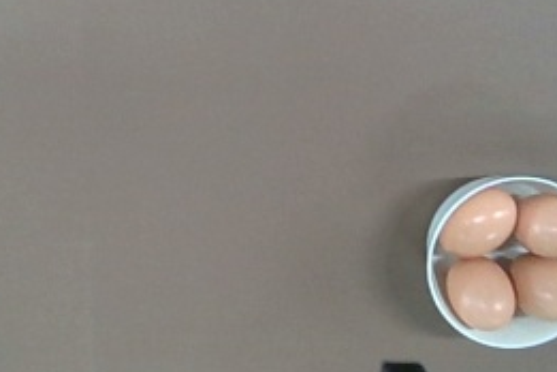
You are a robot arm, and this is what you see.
Is the white bowl at (x=528, y=332) or the egg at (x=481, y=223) bigger in real life? the white bowl
Starting from the egg, which way in the image do you go to reach the white bowl at (x=528, y=332): up or down? down
Should the white bowl at (x=528, y=332) go left or right if it is to be horizontally centred in this photo? left
